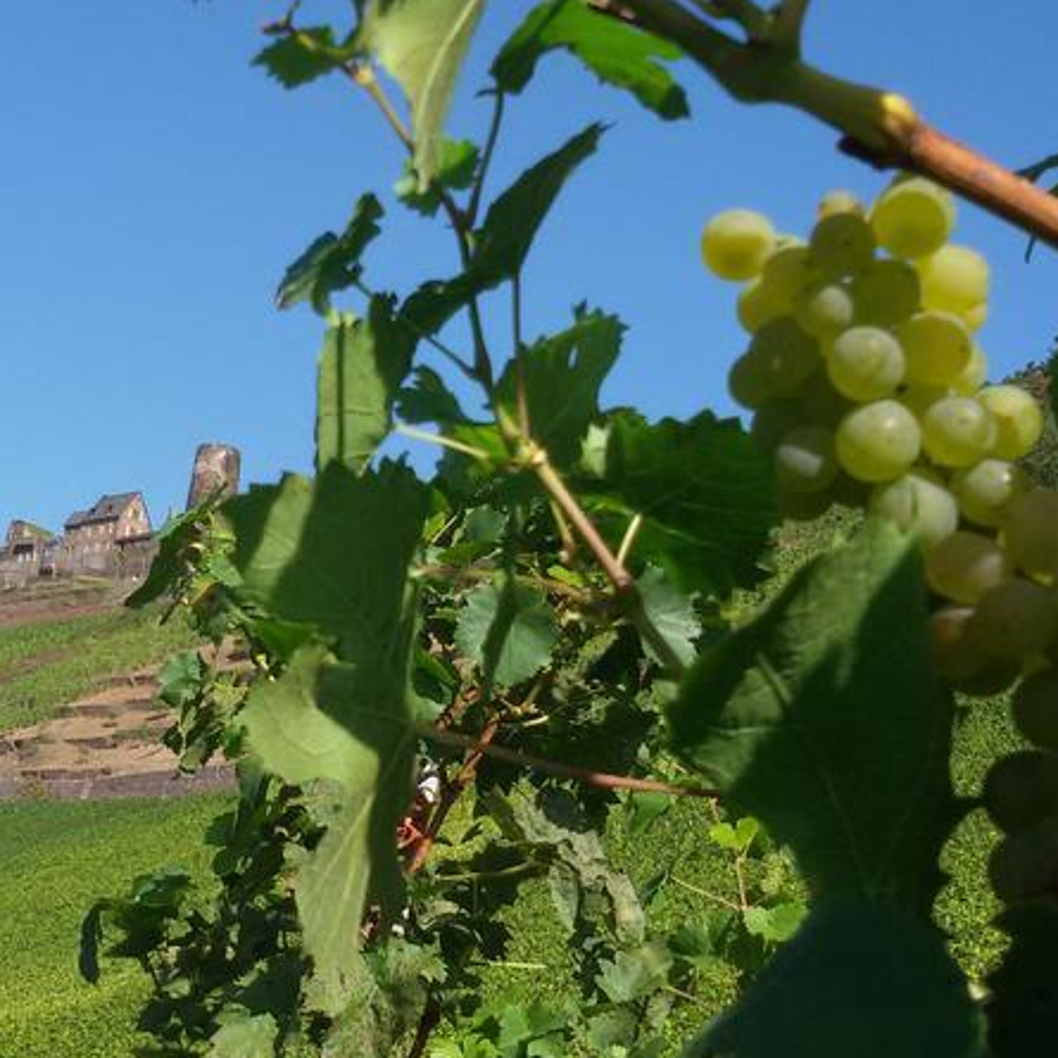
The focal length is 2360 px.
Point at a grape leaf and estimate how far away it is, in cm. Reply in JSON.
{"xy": [338, 683], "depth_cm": 50.7}
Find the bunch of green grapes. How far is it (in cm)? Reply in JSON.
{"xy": [933, 476], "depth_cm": 50.4}
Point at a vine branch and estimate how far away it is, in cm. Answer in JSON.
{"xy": [909, 139], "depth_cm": 50.0}
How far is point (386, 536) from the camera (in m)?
0.508
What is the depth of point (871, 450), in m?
0.503
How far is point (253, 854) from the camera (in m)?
0.663
